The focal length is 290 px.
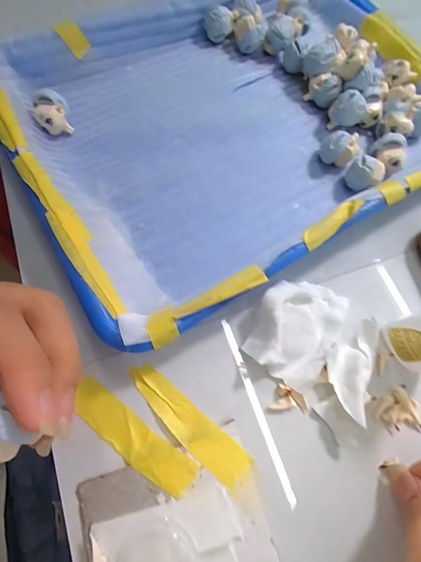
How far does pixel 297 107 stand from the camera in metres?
0.246

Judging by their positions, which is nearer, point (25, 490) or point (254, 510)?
point (254, 510)

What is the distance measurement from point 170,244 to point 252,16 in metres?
0.214

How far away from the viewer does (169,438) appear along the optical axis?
16.3cm

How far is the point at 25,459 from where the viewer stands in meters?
0.278

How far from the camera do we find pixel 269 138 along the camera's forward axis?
0.764 feet

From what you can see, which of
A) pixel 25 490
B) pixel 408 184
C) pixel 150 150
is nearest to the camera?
pixel 408 184

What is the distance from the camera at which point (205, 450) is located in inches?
6.36

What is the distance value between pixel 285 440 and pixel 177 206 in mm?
168

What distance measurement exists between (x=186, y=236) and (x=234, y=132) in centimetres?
9.5

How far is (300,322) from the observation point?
0.608ft

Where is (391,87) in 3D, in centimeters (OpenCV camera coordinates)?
(15.1, -16.1, 24.2)

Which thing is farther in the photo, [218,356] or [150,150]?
[150,150]

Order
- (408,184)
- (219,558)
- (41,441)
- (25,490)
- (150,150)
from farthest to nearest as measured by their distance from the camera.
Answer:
(25,490), (150,150), (408,184), (219,558), (41,441)

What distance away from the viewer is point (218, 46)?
263 mm

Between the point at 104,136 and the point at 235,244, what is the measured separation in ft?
0.437

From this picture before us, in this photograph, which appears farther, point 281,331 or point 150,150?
point 150,150

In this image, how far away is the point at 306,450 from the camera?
0.169 metres

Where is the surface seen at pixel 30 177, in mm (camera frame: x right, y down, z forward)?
(-111, -64, 179)

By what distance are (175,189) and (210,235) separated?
1.75 inches

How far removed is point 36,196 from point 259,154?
0.160 m

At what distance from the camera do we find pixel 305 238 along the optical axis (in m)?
0.179

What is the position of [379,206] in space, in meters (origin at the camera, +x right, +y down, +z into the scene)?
(0.113, -0.050, 0.193)
